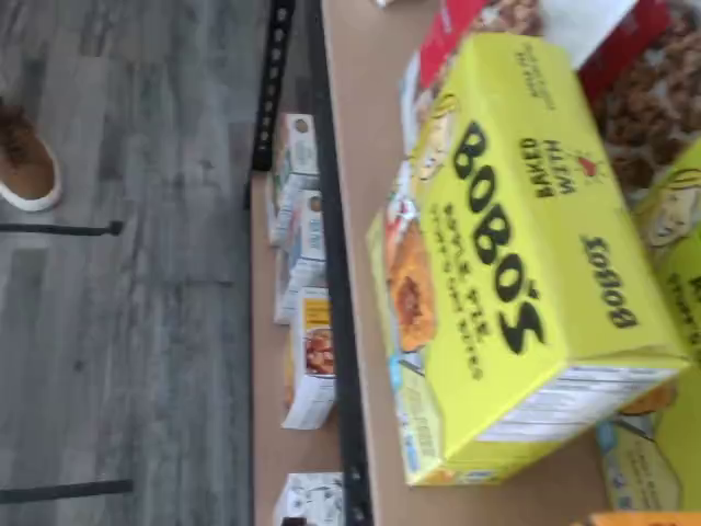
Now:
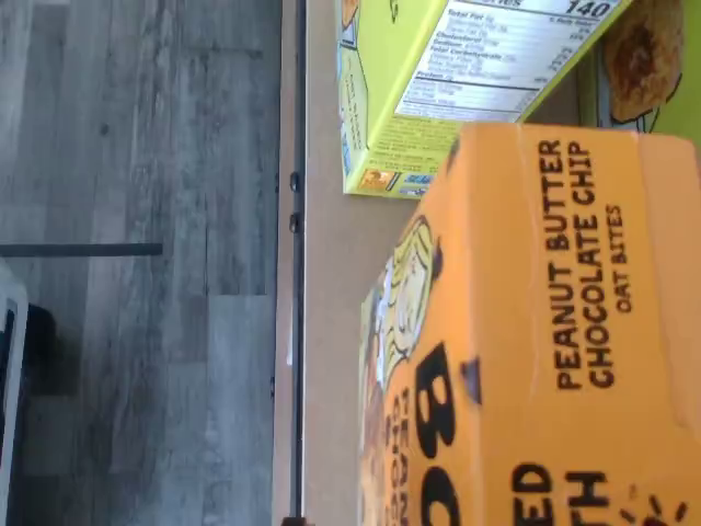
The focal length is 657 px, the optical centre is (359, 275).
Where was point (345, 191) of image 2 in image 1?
[408, 482]
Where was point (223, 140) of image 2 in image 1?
[196, 368]
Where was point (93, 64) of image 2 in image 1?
[69, 302]
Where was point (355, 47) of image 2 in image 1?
[423, 374]
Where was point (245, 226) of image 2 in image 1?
[219, 453]
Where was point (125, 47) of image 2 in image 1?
[101, 285]
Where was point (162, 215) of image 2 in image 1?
[134, 448]
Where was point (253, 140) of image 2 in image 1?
[225, 367]
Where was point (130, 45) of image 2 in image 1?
[106, 283]
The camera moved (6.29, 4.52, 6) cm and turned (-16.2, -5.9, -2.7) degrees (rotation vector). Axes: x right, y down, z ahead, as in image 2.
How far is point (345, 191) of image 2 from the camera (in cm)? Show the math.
In image 1: (408, 482)
Lens distortion: small
With the camera's turn undone = (408, 482) rotated by (16.2, 5.9, 2.7) degrees = (468, 295)
Parallax in x = 468 - 345 = 123 px
Pixels from centre = 468 - 359 = 109 px
Depth = (focal length * move right - pixels from centre * move ahead) / parallax = (657 * 6.29 - 109 * 6) / 123 = (4132.53 - 654) / 123 = 3478.53 / 123 = 28.3 cm
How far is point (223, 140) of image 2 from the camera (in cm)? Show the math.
In image 1: (196, 368)
Lens distortion: small
With the camera's turn undone = (196, 368) rotated by (16.2, 5.9, 2.7) degrees = (267, 175)
Parallax in x = 267 - 223 = 44 px
Pixels from centre = 267 - 359 = -92 px
Depth = (focal length * move right - pixels from centre * move ahead) / parallax = (657 * 6.29 - (-92) * 6) / 44 = (4132.53 - (-552)) / 44 = 4684.53 / 44 = 106.5 cm
